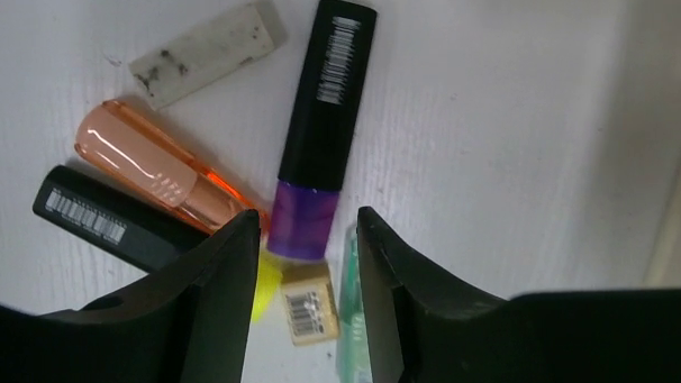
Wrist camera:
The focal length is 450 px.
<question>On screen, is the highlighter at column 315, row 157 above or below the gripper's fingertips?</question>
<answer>The highlighter at column 315, row 157 appears above the gripper's fingertips in the picture.</answer>
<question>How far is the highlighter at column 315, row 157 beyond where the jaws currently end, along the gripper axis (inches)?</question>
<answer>About 1.3 in, forward only.</answer>
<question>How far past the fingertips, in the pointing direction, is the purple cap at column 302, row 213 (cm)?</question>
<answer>The purple cap at column 302, row 213 is 1.8 cm ahead.</answer>
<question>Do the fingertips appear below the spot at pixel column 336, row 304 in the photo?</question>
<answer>No.</answer>
